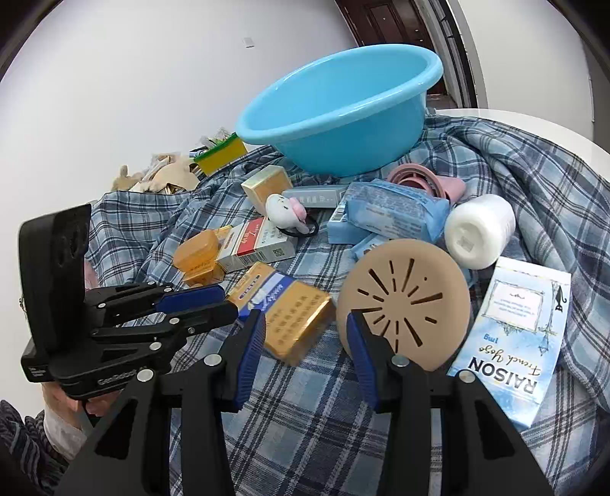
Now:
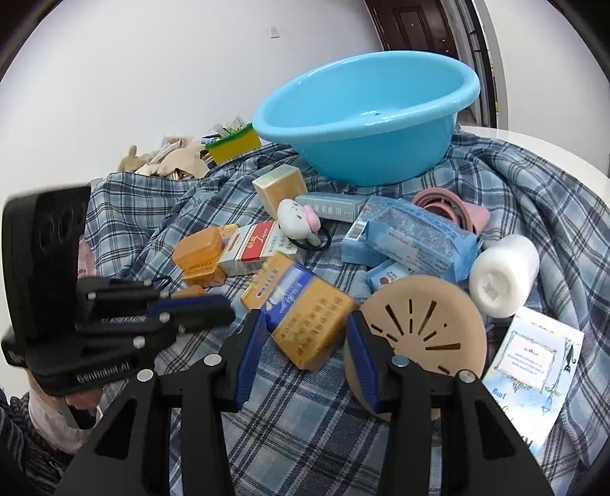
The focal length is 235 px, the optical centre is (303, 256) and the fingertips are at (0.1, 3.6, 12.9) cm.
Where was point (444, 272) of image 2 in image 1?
[419, 233]
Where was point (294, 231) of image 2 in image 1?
[282, 221]
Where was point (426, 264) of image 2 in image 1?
[402, 230]
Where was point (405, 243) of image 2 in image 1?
[382, 214]
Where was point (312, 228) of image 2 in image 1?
[299, 216]
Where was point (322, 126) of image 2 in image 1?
[300, 123]
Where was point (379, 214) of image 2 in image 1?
[356, 193]
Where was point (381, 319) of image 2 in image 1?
[367, 283]
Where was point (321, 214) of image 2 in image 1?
[306, 204]
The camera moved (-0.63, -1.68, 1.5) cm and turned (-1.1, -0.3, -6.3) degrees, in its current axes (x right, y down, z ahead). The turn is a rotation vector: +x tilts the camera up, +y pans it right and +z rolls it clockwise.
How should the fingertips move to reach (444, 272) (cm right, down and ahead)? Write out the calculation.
Match in image 1: (419, 233)
Lens distortion: too large to triangulate
Estimated depth ≈ 11.6 cm
Right of the camera ≈ 8.0 cm
Down from the camera ≈ 0.9 cm
From the fingertips = (right, down, depth) - fingertips = (8.0, 0.9, 11.6) - (0.1, 3.6, 12.9) = (7.9, -2.7, -1.3) cm
Between the fingers? no
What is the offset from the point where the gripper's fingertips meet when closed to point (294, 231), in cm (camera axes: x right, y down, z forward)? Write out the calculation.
Match in image 1: (282, 221)
Lens distortion: small
With the camera's turn undone = (282, 221) rotated by (1.1, 0.3, 6.3) degrees = (287, 214)
Parallax in y = 214 - 231 = -17 px
Pixels from centre = 214 - 256 = -42 px
Depth = (focal length * move down - pixels from centre * move ahead) / parallax = (235 * (-1.68) - (-42) * 1.5) / (-17) = (-394.8 - (-63)) / (-17) = -331.8 / (-17) = 19.5 cm
Right of the camera = (x - centre x) * depth / focal length = (294 - 303) * 19.5 / 235 = -0.7 cm
Down from the camera = (y - centre y) * depth / focal length = (231 - 256) * 19.5 / 235 = -2.1 cm
From the fingertips = (right, down, depth) - fingertips = (-0.7, -2.1, 19.5) - (0.1, 3.6, 12.9) = (-0.8, -5.7, 6.6) cm
Between the fingers? no
